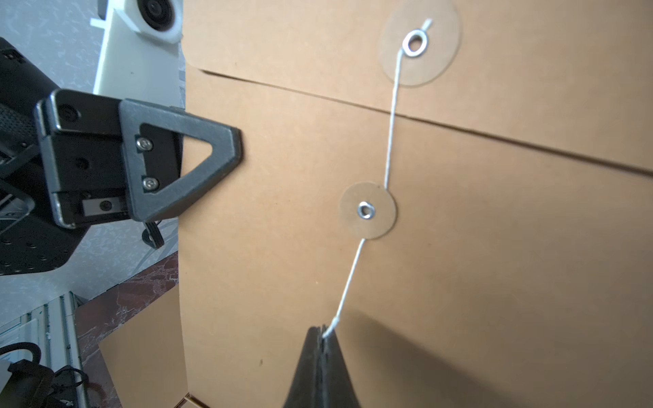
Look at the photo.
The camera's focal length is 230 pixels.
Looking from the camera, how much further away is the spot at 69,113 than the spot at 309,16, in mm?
27

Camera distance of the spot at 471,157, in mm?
74

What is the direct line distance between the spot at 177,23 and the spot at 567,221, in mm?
215

